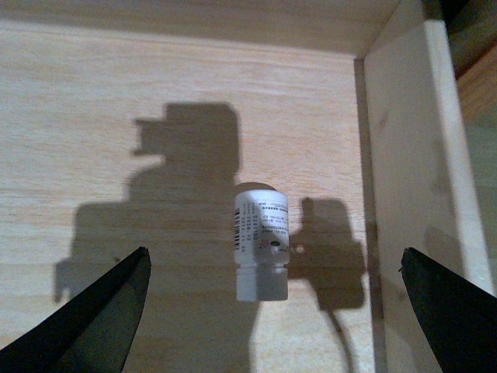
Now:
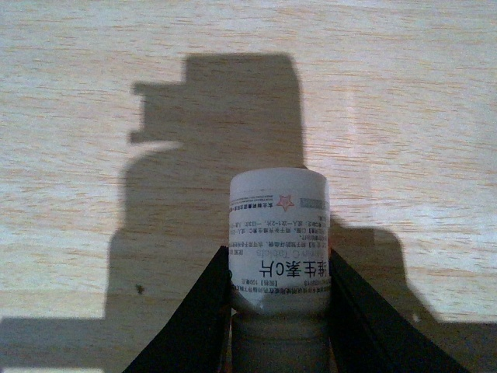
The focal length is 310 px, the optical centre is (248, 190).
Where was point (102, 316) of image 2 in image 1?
[79, 279]
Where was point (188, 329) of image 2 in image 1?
on the gripper
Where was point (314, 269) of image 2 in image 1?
moved
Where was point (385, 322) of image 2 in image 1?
on the gripper
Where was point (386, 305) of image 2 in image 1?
on the gripper
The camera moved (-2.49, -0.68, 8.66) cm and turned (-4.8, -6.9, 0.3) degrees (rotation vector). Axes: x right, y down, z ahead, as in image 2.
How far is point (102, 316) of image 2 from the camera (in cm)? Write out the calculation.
Same point in image 1: (79, 279)
Lens distortion: small
Without the rotation = (79, 279) rotated by (4.8, 6.9, -0.3) degrees = (128, 248)
Shift in y = 248 - 316 = -68 px
Pixels from centre = 248 - 190 = 58 px
Depth = (focal length · move down - pixels from centre · move ahead) / shift = (310 · (-0.68) - 58 · 8.66) / (-68) = (-210.8 - 502.28) / (-68) = -713.08 / (-68) = 10.5 cm
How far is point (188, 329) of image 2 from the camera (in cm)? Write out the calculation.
Same point in image 1: it moves with the camera, so can't triangulate
Depth by eye ≈ 6.7 cm
